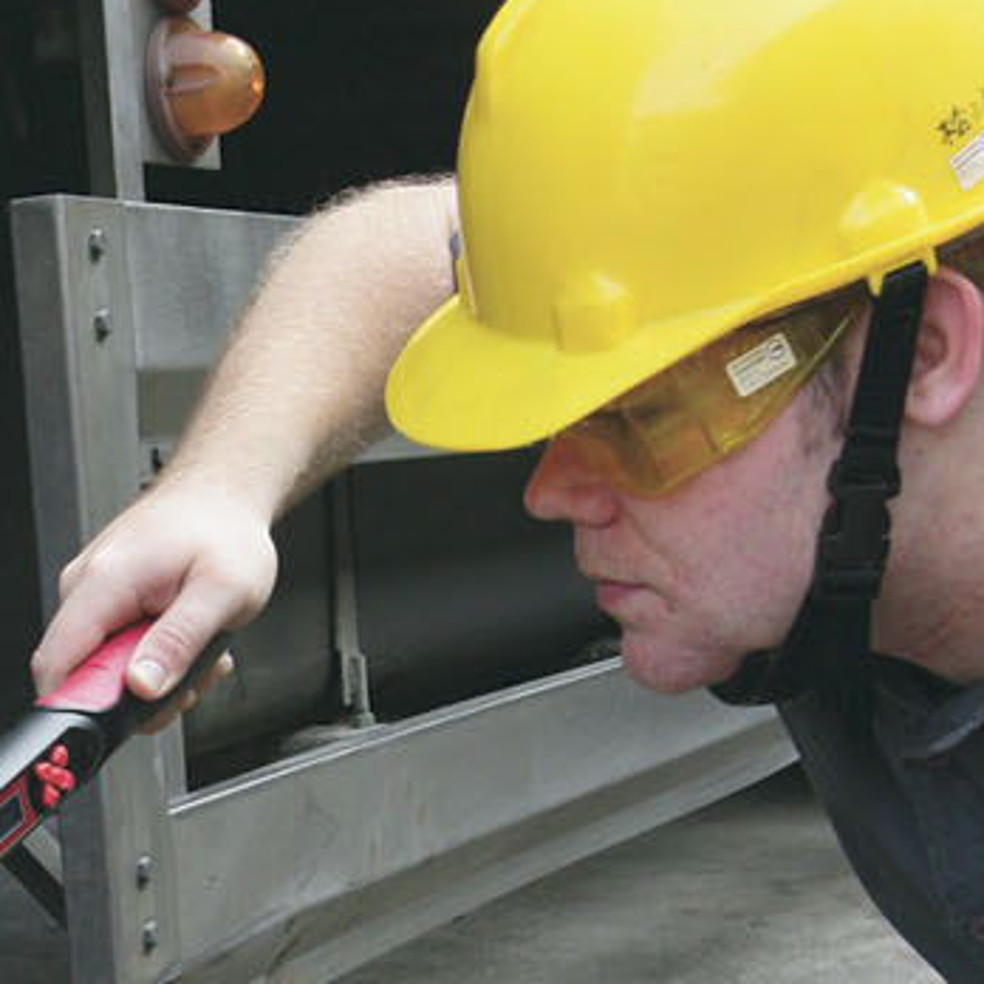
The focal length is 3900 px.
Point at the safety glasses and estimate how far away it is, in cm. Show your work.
Pixel: (711, 397)
Edges: (598, 470), (863, 303)
Apparent span = √((863 - 598)² + (470 - 303)²) = 313 px
Actual span ≈ 11.7 cm
Depth = focal length · actual span / apparent span = 3900 · 11.7 / 313 = 145.8 cm
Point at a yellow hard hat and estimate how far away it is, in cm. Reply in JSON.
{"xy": [722, 137], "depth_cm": 143.5}
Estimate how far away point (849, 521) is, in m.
1.449
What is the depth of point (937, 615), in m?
1.488
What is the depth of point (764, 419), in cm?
145.6
